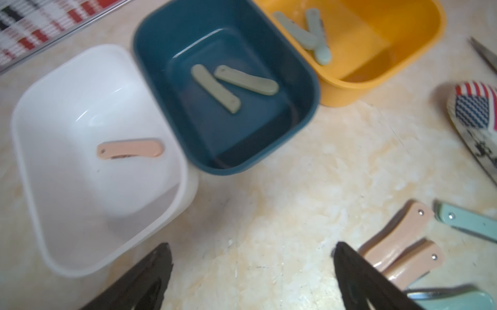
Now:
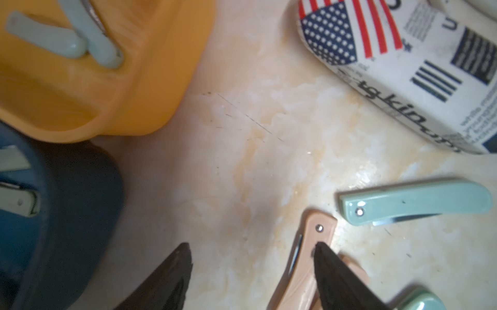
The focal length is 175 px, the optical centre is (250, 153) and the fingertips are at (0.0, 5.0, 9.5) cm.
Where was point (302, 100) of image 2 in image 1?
[430, 137]
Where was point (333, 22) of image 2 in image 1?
[479, 104]
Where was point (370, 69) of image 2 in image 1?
[493, 136]
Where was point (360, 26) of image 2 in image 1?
[494, 113]
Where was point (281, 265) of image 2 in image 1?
[380, 225]
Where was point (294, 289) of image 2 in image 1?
[387, 243]
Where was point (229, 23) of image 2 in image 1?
[399, 77]
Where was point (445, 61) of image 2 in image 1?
out of view
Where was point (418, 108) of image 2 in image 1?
out of view
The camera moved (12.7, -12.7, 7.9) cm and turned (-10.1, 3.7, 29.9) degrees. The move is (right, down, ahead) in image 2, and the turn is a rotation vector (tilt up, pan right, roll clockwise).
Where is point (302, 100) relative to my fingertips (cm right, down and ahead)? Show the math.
Same point in image 1: (430, 137)
Lens distortion: small
With the camera's turn undone = (430, 137) rotated by (10.1, -3.7, -29.9) degrees = (382, 21)
Shift in x = 382 − 302 = 80 px
Pixels from centre = 382 − 250 = 132 px
Depth = (focal length × move right − pixels from centre × move ahead) / shift = (175 × 12.7 − 132 × 7.9) / 80 = (2222.5 − 1042.8) / 80 = 1179.7 / 80 = 14.7 cm
Right of the camera ≈ 4.4 cm
Down from the camera ≈ -4.2 cm
From the fingertips = (right, down, depth) − fingertips = (4.4, -4.2, 14.7) − (0.0, 5.0, 9.5) = (4.4, -9.2, 5.2) cm
Would the fingertips close on that exact spot? no
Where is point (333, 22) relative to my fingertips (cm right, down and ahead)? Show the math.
Same point in image 1: (479, 104)
Lens distortion: small
With the camera's turn undone = (479, 104) rotated by (10.1, -3.7, -29.9) degrees = (413, -39)
Shift in x = 413 − 333 = 80 px
Pixels from centre = 413 − 250 = 163 px
Depth = (focal length × move right − pixels from centre × move ahead) / shift = (175 × 12.7 − 163 × 7.9) / 80 = (2222.5 − 1287.7) / 80 = 934.8 / 80 = 11.7 cm
Right of the camera ≈ 5.5 cm
Down from the camera ≈ -8.3 cm
From the fingertips = (right, down, depth) − fingertips = (5.5, -8.3, 11.7) − (0.0, 5.0, 9.5) = (5.5, -13.3, 2.2) cm
Would the fingertips close on that exact spot? no
